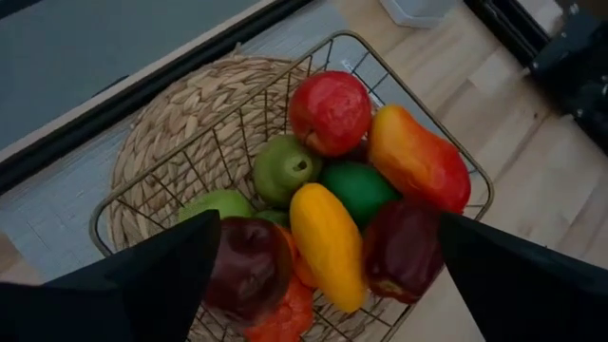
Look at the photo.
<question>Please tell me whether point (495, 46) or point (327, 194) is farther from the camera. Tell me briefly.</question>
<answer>Point (495, 46) is deeper.</answer>
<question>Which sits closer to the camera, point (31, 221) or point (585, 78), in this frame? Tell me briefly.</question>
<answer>The nearer one is point (31, 221).</answer>
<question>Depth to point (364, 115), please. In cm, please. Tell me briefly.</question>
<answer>That's 28.7 cm.</answer>
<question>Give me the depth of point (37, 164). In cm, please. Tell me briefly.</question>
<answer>Point (37, 164) sits about 31.4 cm away.</answer>
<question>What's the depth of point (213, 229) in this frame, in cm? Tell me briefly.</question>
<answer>It's roughly 9.9 cm from the lens.</answer>
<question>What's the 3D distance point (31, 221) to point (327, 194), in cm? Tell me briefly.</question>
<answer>My estimate is 30.1 cm.</answer>
